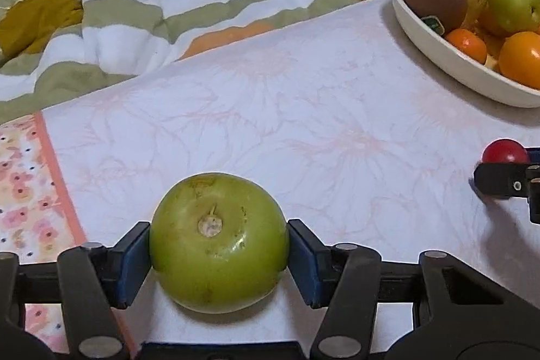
Judging by the photo, is the green apple near [216, 234] more to the left or more to the right than the white bowl near [477, 77]?
left
Camera-relative depth: does the white bowl near [477, 77] move closer or farther to get to the green apple near [216, 234]?
closer
Regarding the picture, is the white bowl near [477, 77] down or up from the green apple near [216, 234]?
up
Is the green apple near [216, 234] wider than 2.2 centimetres across?
yes
